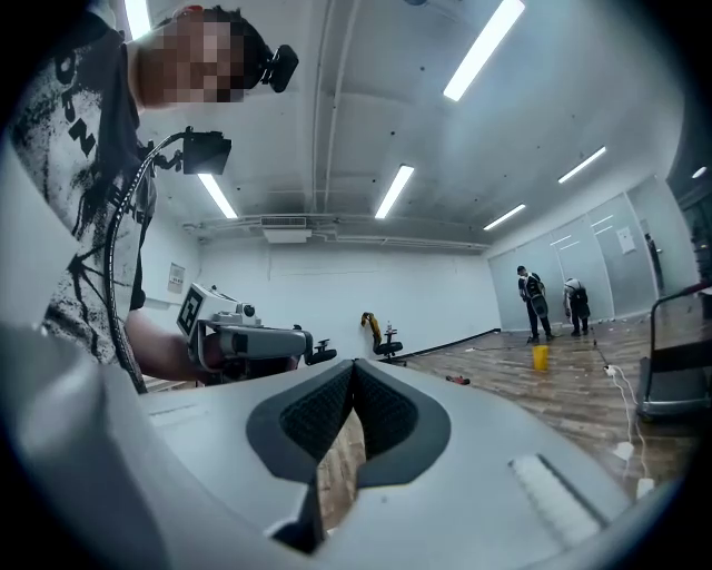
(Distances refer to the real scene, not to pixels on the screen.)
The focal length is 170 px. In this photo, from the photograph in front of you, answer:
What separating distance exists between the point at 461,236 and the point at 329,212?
4132mm

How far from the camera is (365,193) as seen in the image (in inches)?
137.65

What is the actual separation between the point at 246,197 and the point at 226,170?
72.7 cm

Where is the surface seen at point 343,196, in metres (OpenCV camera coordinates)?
(-0.304, -1.757, 3.488)

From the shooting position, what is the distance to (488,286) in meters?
4.796

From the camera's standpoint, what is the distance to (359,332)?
12.056ft

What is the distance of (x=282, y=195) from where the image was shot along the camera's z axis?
9.836 feet

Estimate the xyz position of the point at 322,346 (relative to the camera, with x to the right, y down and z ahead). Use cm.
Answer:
(-71.9, 144.3, 327.7)

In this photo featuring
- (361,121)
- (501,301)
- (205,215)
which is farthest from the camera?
(501,301)

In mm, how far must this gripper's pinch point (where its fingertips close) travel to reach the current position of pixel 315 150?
2798

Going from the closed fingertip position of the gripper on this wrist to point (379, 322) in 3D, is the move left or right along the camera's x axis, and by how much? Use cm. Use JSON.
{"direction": "right", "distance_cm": 53.8}

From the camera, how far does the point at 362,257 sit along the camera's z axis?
13.641 ft

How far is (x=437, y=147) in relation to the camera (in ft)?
7.947

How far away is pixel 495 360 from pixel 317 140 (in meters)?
4.645

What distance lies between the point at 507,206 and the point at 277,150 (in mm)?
6056

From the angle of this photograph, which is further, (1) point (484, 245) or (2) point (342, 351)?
(1) point (484, 245)

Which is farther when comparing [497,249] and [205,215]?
[497,249]

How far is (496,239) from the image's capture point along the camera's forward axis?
445.7 centimetres

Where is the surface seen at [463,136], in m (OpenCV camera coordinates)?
(1.869, -2.468, 2.151)

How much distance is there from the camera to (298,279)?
12.138 feet

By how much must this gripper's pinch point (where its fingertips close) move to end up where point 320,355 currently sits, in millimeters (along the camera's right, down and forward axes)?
(-664, 1418, 2822)

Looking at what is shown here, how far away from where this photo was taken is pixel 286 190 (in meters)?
2.913

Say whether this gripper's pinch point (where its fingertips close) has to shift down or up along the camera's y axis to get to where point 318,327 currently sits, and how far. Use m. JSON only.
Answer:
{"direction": "down", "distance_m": 1.058}

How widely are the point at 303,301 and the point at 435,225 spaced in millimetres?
4266

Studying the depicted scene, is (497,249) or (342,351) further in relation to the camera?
(497,249)

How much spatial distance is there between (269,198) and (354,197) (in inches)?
71.14

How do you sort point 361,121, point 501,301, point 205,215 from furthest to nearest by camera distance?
point 501,301 > point 205,215 > point 361,121
